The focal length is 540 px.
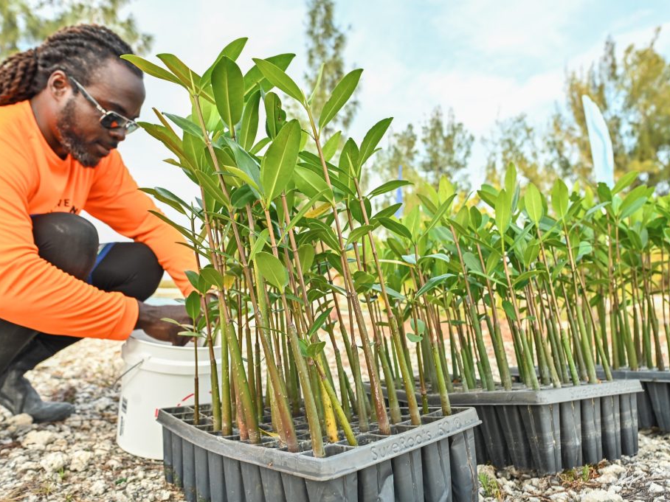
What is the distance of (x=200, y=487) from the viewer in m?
1.01

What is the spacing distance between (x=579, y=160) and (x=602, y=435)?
11.0m

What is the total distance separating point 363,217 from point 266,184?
0.20 m

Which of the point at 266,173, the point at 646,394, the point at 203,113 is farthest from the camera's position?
the point at 646,394

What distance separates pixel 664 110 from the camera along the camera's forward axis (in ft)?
38.8

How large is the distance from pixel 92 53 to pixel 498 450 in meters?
1.52

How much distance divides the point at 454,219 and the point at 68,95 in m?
1.14

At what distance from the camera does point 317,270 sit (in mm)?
1111

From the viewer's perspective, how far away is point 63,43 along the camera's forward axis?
1.64 metres

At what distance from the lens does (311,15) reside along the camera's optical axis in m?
7.36

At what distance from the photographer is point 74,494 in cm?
116

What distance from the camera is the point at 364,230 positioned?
2.63 feet

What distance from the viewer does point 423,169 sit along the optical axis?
314 inches

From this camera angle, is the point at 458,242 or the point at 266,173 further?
the point at 458,242

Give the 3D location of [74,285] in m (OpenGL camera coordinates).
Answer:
(-0.63, -0.08, -1.31)

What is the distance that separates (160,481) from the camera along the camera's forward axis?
1.22m

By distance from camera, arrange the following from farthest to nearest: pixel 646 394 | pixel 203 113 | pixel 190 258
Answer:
1. pixel 190 258
2. pixel 646 394
3. pixel 203 113

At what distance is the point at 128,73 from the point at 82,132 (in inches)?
8.5

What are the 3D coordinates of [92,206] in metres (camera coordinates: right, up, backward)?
(-0.85, 0.16, -1.91)

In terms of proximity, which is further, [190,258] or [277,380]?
[190,258]

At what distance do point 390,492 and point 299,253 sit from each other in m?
0.39

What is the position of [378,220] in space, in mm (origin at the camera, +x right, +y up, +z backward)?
(69, 49, -874)

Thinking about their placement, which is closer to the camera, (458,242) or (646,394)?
(458,242)
